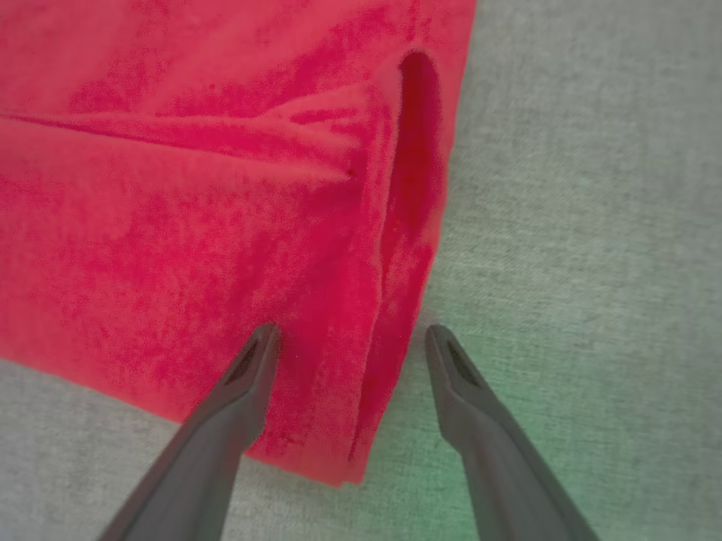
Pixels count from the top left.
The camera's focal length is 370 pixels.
Q: Is pixel column 295, row 74 less than 20cm out from the lens? (yes/no)
A: yes
Q: Not the pixel distance, the real one: how far is pixel column 169, row 286 from pixel column 696, row 372? Use cm.
A: 15.4cm
Q: From the camera, how far is pixel column 169, row 286? Use cm.
A: 10.6cm
Q: What depth does the camera see pixel column 1, row 83 at? Use cm.
A: 11.1cm
Q: Work out how far pixel column 300, row 482 is from pixel column 516, row 332. Use cm.
A: 7.5cm
Q: Checking: how far is pixel column 1, row 83 from pixel column 37, row 36? Use cm.
A: 2.0cm
Q: Is pixel column 37, row 36 less than 20cm from the camera? (yes/no)
A: yes
Q: what is distance of pixel column 696, row 372 to the camera
Use cm.
A: 10.6cm
